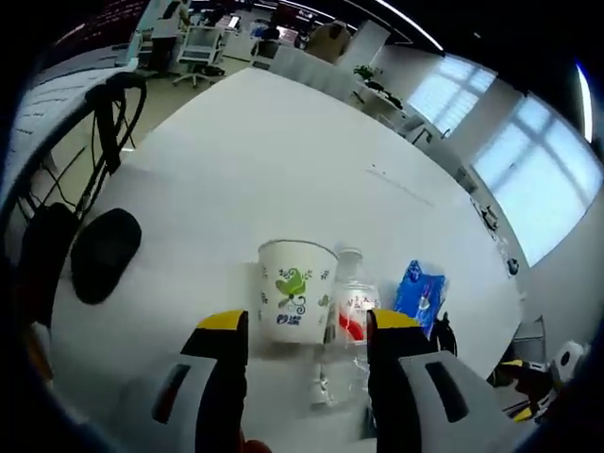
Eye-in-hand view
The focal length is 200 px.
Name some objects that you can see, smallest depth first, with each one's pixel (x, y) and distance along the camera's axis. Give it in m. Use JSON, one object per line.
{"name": "white paper cup", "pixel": [297, 276], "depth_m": 0.144}
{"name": "clear plastic bottle", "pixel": [355, 293], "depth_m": 0.165}
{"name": "blue plastic packet", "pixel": [420, 296], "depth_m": 0.227}
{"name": "white office chair", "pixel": [412, 123], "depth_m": 2.127}
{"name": "green potted plant", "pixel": [366, 73], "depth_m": 2.592}

